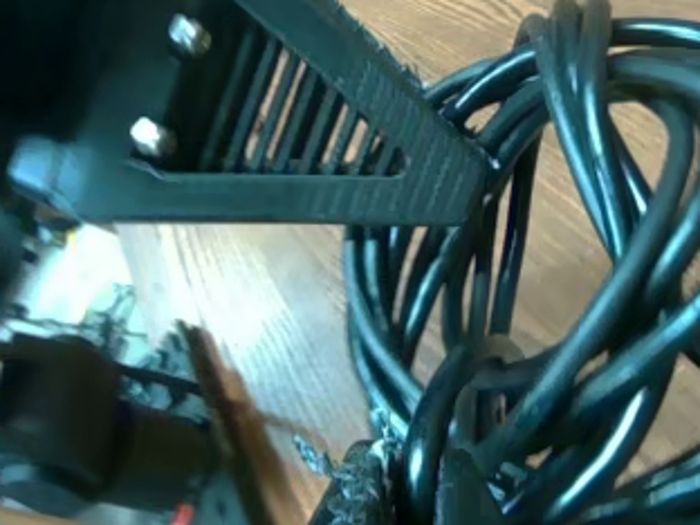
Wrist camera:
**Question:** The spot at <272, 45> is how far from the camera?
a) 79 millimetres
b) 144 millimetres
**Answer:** b

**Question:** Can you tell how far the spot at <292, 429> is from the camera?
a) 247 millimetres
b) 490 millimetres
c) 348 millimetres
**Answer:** b

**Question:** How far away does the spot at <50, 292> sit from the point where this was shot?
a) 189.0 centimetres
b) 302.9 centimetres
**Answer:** b

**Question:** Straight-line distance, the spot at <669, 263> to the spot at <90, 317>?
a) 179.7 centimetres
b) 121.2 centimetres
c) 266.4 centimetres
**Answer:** c

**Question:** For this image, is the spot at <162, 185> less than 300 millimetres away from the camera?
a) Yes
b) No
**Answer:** a

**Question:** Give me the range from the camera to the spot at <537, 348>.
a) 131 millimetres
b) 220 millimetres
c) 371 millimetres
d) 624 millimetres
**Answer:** c

